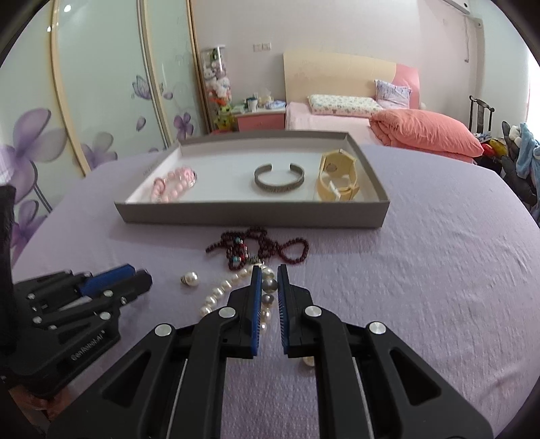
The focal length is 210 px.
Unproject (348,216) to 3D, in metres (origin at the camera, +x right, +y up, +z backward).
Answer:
(0.074, 0.002, -0.185)

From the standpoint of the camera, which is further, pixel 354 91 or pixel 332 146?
pixel 354 91

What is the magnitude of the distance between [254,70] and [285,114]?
61.3 centimetres

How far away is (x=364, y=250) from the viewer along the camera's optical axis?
0.176m

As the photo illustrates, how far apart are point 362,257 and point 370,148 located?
262 mm

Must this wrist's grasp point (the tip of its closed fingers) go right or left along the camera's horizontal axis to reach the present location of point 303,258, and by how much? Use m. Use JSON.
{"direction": "right", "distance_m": 0.028}

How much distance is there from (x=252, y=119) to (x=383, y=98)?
1278 mm

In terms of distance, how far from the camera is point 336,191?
0.203m

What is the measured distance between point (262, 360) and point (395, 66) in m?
2.410

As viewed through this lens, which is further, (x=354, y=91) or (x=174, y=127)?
(x=354, y=91)

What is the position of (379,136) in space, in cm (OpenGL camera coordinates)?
(70.9, 53.2, -112.5)

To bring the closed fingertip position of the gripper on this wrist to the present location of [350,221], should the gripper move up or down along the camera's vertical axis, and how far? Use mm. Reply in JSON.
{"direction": "up", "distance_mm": 34}

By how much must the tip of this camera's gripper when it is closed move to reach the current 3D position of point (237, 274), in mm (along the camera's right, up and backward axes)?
(-27, -9, -39)

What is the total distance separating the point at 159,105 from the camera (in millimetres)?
1169

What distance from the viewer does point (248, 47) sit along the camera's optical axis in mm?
1493

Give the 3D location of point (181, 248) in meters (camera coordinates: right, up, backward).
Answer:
(-0.089, -0.029, -0.196)

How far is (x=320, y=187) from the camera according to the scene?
8.61 inches

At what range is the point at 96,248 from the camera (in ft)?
0.669

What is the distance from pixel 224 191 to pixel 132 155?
1.145 metres

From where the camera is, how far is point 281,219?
0.197 metres

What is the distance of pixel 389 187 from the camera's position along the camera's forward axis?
0.246m

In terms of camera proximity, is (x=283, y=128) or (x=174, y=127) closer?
(x=174, y=127)

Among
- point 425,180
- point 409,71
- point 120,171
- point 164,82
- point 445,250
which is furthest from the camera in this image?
point 409,71

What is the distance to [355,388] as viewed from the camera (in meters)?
0.037

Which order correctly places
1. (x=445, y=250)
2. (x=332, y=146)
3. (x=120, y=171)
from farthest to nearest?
(x=120, y=171)
(x=332, y=146)
(x=445, y=250)

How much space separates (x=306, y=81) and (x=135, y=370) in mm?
2127

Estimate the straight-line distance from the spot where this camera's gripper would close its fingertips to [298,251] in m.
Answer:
0.059
